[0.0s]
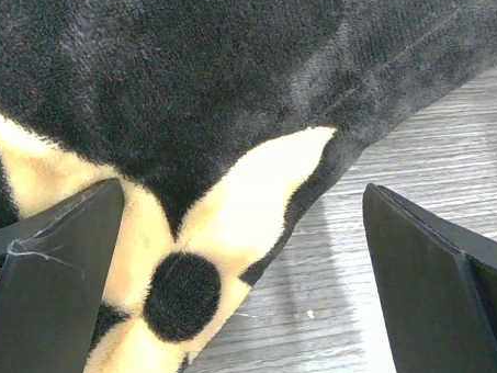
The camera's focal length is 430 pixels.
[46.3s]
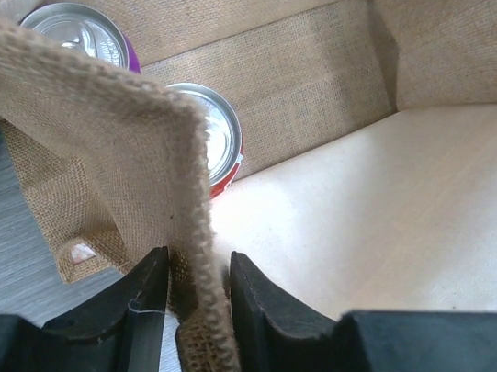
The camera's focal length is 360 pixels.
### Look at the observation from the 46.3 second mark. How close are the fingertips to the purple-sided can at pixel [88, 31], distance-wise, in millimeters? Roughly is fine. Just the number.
120

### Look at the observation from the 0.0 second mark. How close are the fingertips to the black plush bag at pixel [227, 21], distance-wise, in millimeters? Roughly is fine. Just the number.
57

